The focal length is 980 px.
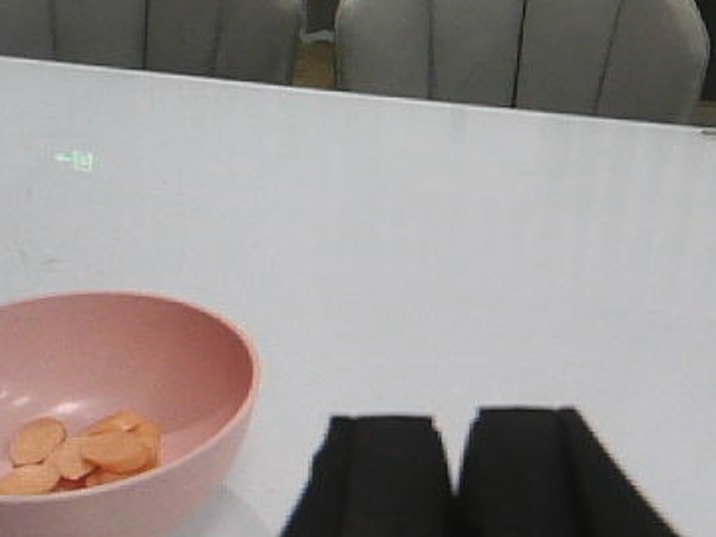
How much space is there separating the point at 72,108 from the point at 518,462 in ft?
2.58

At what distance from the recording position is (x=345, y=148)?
786 millimetres

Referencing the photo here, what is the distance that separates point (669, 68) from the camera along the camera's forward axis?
1187 millimetres

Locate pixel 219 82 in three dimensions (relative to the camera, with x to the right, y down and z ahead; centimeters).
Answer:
(-13.1, -17.7, 93.5)

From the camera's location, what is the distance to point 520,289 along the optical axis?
0.58 meters

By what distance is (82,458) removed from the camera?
39.1 centimetres

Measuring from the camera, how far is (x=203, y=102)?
87.3cm

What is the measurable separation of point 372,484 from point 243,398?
0.29 meters

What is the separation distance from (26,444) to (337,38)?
92.3 centimetres

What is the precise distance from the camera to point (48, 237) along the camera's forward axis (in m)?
0.61

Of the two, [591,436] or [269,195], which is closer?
[591,436]

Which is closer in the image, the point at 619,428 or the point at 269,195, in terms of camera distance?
the point at 619,428

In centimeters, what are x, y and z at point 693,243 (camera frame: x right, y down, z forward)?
(22.7, -1.7, 65.1)

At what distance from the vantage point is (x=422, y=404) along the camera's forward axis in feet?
1.53

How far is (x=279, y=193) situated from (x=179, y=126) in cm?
16.4

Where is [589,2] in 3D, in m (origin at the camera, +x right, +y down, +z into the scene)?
(0.306, -0.352, 1.265)

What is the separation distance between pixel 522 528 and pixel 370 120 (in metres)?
0.77

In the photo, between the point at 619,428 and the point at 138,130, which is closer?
the point at 619,428

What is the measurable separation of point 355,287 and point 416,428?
45.8 centimetres

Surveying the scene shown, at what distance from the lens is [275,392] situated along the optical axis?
1.546 ft

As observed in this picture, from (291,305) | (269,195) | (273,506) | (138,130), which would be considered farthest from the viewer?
(138,130)

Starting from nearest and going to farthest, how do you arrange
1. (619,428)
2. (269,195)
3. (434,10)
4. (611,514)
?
(611,514), (619,428), (269,195), (434,10)

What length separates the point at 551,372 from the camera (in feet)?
1.63
